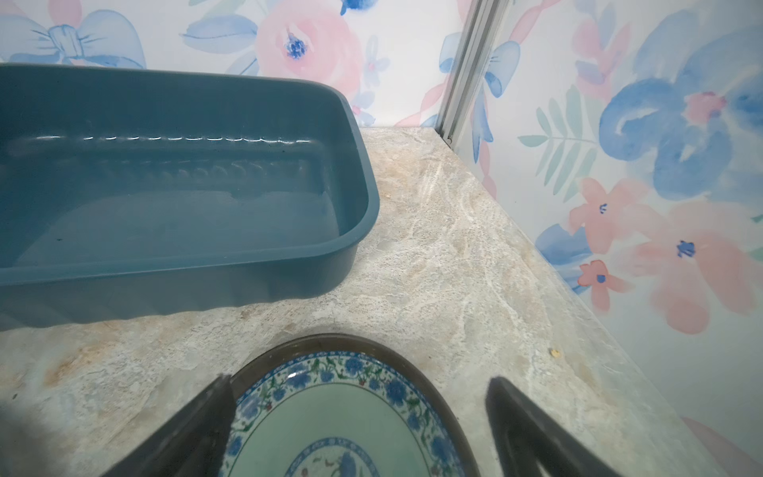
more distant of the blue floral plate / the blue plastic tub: the blue plastic tub
